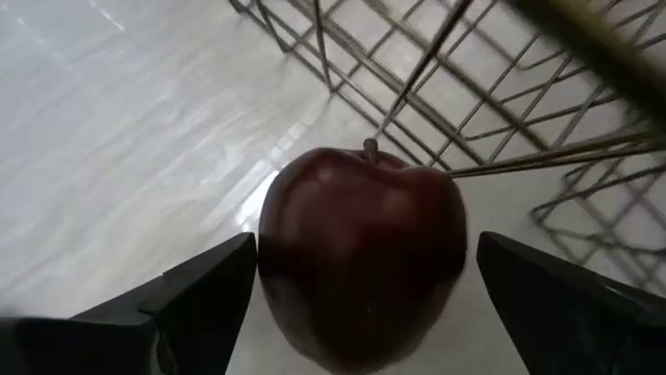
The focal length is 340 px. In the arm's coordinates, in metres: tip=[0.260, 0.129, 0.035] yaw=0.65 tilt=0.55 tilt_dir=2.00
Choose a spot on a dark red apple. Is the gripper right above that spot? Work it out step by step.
Dark red apple: at (361, 255)
Spot straight below the gripper: (367, 249)
Gap right in the picture ≈ -0.006 m
Gap up in the picture ≈ -0.002 m
Picture right, in the arm's axes = (cos(yaw), sin(yaw)) = (cos(0.65), sin(0.65)) = (0.796, 0.605)
Picture up, in the arm's axes = (-sin(yaw), cos(yaw)) = (-0.605, 0.796)
Move = gap right * picture right + gap up * picture up = -0.006 * (0.796, 0.605) + (-0.002) * (-0.605, 0.796) = (-0.004, -0.005) m
Goal = tip + move = (0.260, 0.129) + (-0.004, -0.005) = (0.256, 0.124) m
Length of the move = sqrt((-0.004)^2 + (-0.005)^2) = 0.006 m
Lined up (within 0.02 m)? 0.006 < 0.02, so yes
